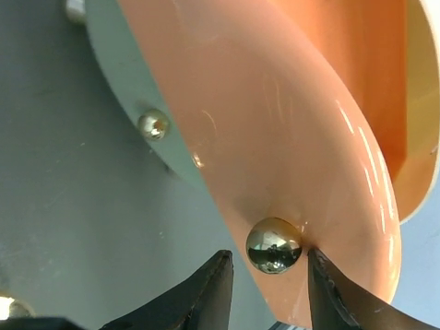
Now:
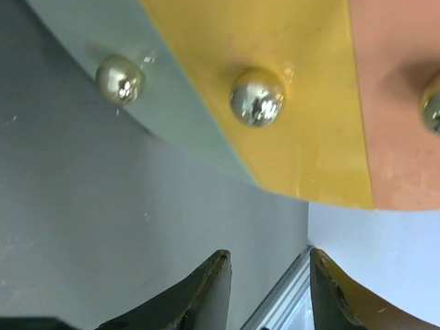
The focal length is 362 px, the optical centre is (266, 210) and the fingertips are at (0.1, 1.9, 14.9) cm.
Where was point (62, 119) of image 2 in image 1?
[110, 150]
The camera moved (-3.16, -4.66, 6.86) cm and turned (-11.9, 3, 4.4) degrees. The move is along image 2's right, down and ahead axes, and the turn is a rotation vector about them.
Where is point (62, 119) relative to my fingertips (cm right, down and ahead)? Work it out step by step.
In image 1: (110, 150)
Lens distortion: small
Without the rotation = (110, 150) rotated by (11.9, -3, -4.4) degrees = (70, 80)
Disparity in y = 80 - 119 = -39 px
Pixels from centre = 80 - 210 = -130 px
Depth = (focal length * move down - pixels from centre * move ahead) / disparity = (362 * (-4.66) - (-130) * 6.86) / (-39) = (-1686.92 - (-891.8)) / (-39) = -795.12 / (-39) = 20.4 cm
Right of the camera ~ -11.6 cm
Down from the camera ~ -5.3 cm
Offset = (right, down, depth) - fingertips = (-11.6, -5.3, 20.4) - (0.1, 1.9, 14.9) = (-11.7, -7.2, 5.5) cm
Between the fingers? no
